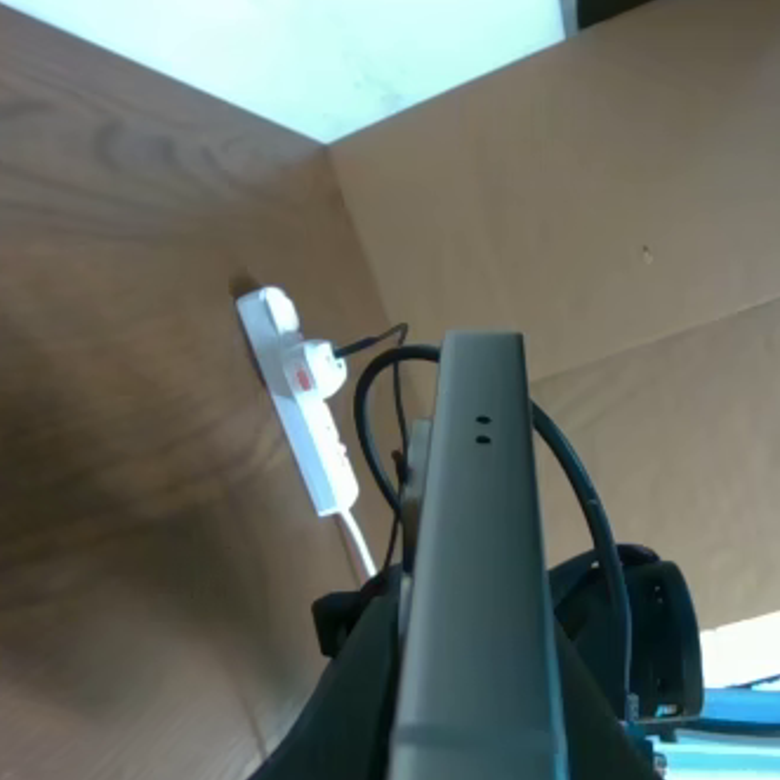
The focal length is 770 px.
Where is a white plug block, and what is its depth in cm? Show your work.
Location: (300, 366)
Edge pixels: (271, 287), (355, 500)
Span in the image = sqrt((355 - 271)^2 + (500 - 287)^2) = 229 px
Actual span: about 20.4 cm
Distance from the camera = focal length * actual span / span in the image = 770 * 20.4 / 229 = 68.6 cm
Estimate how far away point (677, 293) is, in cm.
99.9
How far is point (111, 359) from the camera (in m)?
0.478
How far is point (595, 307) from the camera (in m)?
1.027
